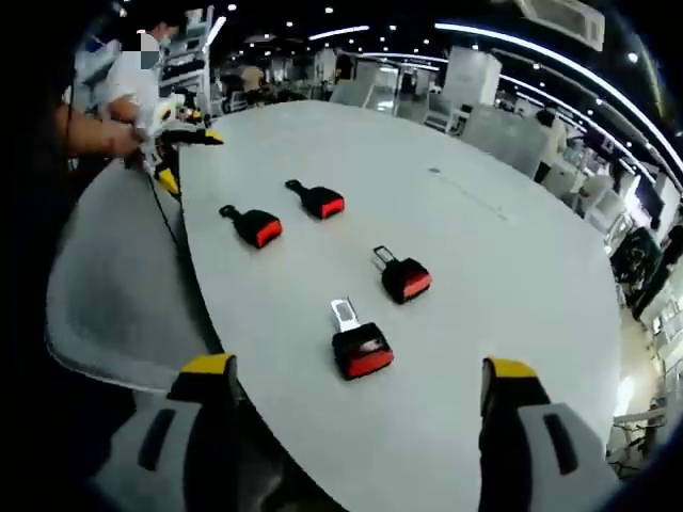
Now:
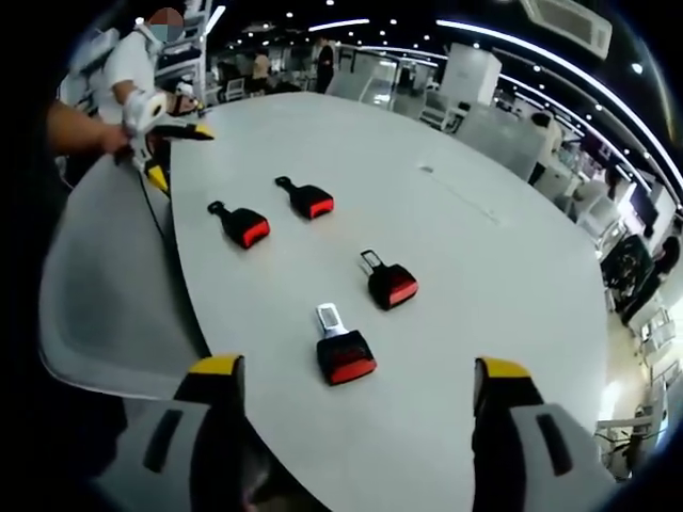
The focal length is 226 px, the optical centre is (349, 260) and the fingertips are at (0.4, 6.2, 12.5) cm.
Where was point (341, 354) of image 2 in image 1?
[357, 348]
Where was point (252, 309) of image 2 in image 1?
[266, 307]
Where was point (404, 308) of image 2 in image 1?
[419, 302]
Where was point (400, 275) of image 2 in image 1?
[413, 269]
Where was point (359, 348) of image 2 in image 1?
[375, 341]
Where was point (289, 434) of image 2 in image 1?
[307, 432]
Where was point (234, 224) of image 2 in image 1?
[246, 225]
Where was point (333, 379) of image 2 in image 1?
[350, 373]
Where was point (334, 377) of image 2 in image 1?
[351, 370]
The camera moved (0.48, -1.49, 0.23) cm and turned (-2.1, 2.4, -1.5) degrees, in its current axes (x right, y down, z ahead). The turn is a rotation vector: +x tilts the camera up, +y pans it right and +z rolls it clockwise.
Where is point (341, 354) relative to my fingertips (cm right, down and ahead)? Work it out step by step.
Match in image 1: (357, 348)
Lens distortion: too large to triangulate
Depth ≈ 20.0 cm
Right of the camera ≈ -0.8 cm
Down from the camera ≈ 8.9 cm
Offset = (right, down, depth) - fingertips = (-0.8, 8.9, 20.0) - (0.4, 6.2, 12.5) = (-1.2, 2.7, 7.5) cm
Would the fingertips close on that exact spot? no
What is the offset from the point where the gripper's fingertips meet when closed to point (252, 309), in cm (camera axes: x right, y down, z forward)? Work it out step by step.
Match in image 1: (266, 307)
Lens distortion: too large to triangulate
Depth ≈ 24.0 cm
Right of the camera ≈ -11.3 cm
Down from the camera ≈ 5.7 cm
Offset = (right, down, depth) - fingertips = (-11.3, 5.7, 24.0) - (0.4, 6.2, 12.5) = (-11.7, -0.5, 11.5) cm
Would the fingertips close on that exact spot? no
